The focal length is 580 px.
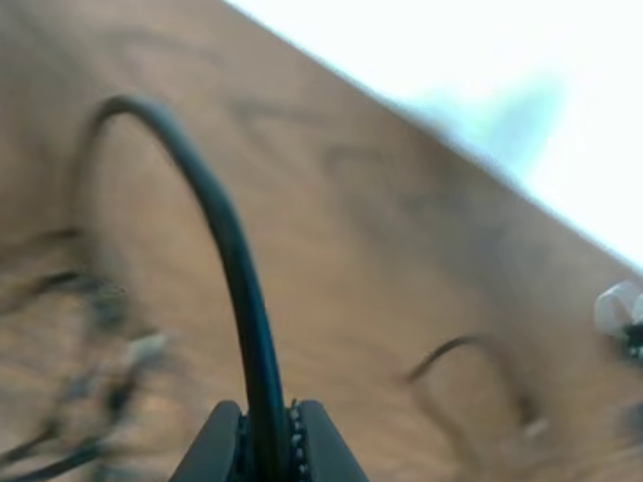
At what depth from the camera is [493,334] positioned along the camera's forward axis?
61.6 cm

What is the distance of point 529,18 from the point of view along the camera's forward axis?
49.3cm

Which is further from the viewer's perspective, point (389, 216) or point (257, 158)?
point (389, 216)

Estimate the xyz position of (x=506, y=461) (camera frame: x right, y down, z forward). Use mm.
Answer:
(178, 215, 578)

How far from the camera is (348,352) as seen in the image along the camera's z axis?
476mm

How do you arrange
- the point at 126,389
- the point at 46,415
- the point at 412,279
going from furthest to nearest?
the point at 412,279, the point at 126,389, the point at 46,415

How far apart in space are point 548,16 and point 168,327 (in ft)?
1.297

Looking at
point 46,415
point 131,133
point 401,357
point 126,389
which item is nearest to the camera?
point 46,415

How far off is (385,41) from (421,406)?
1.083 feet

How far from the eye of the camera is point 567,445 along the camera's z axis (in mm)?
658

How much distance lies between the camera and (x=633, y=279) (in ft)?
2.902

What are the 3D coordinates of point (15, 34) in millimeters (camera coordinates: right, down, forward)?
(-199, -134, 352)

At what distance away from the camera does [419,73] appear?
1.846ft

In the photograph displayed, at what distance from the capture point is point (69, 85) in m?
0.369

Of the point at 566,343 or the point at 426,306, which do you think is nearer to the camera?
the point at 426,306

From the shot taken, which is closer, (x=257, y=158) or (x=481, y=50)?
(x=257, y=158)

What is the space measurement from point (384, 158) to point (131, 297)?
11.87 inches

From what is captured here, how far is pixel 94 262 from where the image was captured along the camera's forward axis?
1.153ft

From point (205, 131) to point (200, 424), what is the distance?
214 mm

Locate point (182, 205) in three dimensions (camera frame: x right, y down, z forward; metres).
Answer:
(-0.100, -0.025, 0.406)

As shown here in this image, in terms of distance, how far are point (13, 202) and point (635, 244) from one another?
81.5 centimetres

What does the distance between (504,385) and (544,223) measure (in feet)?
0.796

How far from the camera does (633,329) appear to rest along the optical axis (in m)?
0.338
